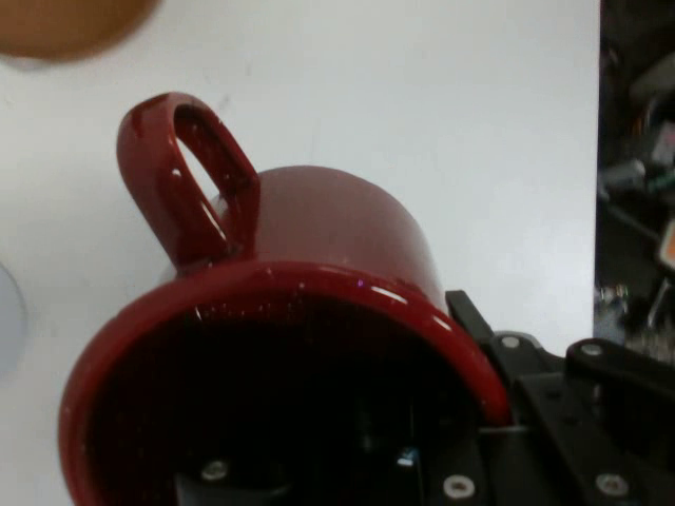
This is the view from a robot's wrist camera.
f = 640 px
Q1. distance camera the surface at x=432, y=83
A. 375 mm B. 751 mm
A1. A

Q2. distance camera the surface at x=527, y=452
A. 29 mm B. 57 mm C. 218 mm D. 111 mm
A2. D

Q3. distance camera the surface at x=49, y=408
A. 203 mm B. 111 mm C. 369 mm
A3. C

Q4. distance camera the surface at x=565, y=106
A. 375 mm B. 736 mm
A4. A

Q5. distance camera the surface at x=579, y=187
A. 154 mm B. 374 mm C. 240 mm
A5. B

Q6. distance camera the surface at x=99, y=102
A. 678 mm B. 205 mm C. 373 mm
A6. C

